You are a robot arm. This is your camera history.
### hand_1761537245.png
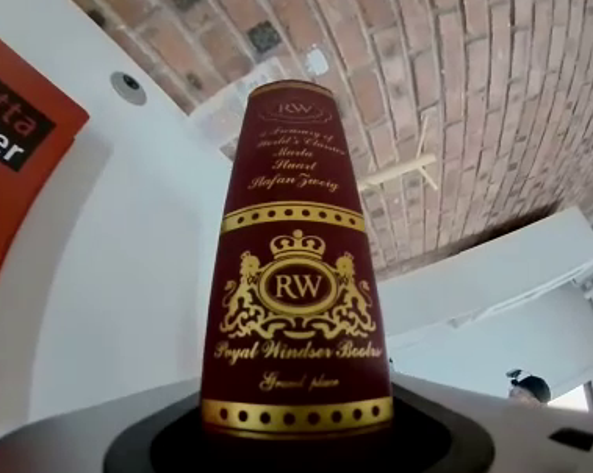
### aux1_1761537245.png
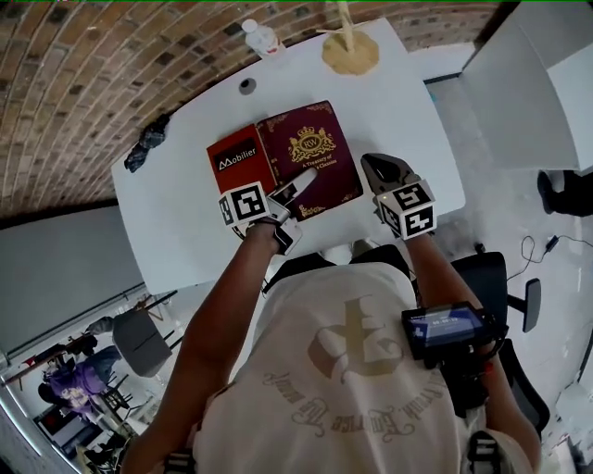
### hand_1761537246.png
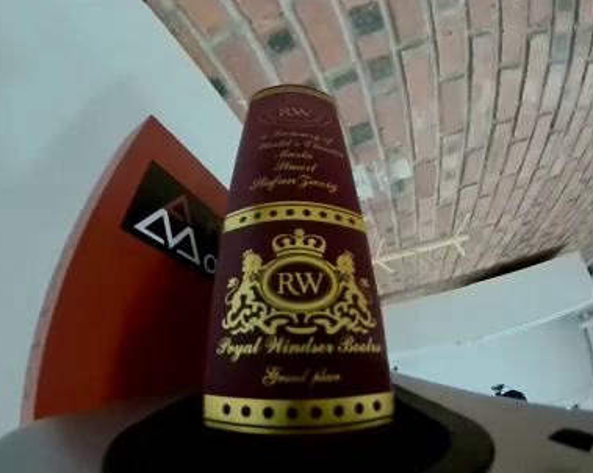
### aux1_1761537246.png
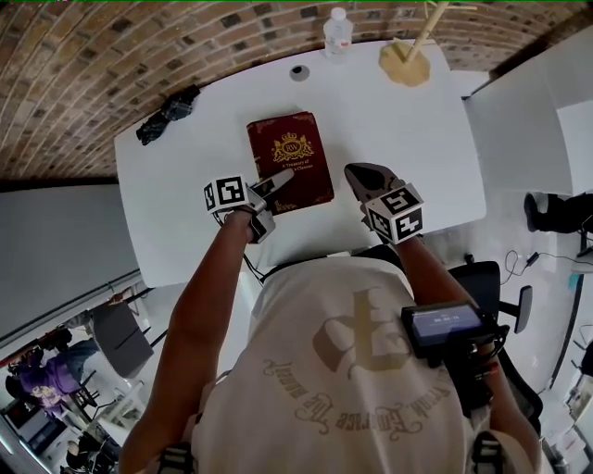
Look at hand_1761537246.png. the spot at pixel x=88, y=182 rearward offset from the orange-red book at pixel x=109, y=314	4cm.
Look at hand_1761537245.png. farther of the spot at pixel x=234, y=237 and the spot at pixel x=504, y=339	The spot at pixel x=504, y=339.
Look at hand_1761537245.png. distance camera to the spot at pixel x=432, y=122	46cm.
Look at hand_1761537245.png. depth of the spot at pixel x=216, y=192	36cm.
